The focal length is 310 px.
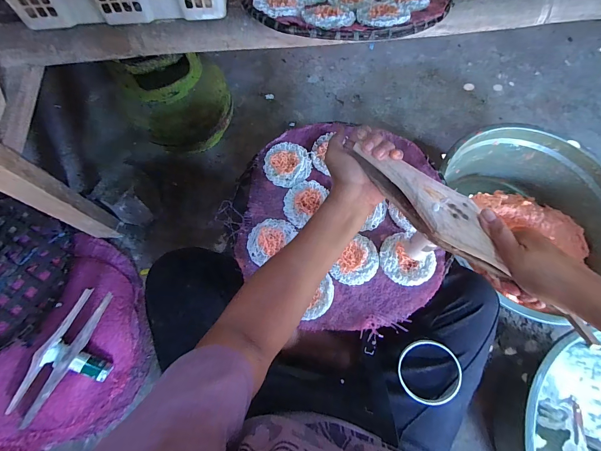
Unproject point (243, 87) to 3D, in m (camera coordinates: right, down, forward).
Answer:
(-0.176, -0.428, 0.963)

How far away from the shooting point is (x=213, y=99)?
0.734 m

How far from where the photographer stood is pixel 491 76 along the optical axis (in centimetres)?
97.2

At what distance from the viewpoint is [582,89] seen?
950 mm

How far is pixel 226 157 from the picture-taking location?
868mm

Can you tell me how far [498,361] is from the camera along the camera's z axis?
2.204ft

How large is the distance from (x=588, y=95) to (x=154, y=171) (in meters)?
1.324

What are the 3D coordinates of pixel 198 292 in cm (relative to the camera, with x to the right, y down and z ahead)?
(-16.4, 10.8, 51.8)

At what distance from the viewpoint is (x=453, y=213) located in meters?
0.351

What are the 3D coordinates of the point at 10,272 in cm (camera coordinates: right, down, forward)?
(-66.2, 10.5, 75.0)

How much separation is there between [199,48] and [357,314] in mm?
515

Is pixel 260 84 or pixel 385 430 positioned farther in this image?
pixel 260 84

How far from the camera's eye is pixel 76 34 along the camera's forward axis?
1.730 ft

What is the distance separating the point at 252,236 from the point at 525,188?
0.739m

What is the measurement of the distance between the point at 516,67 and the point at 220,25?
97.6cm

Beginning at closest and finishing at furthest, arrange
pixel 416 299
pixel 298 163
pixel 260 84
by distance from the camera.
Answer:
pixel 416 299, pixel 298 163, pixel 260 84

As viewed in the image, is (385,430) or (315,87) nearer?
(385,430)

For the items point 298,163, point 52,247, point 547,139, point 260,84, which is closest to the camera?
point 298,163

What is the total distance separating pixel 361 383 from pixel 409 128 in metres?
0.711

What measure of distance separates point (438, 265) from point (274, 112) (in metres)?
0.672

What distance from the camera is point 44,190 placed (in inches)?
21.83

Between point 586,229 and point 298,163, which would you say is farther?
point 586,229

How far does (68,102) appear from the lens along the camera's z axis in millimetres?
924
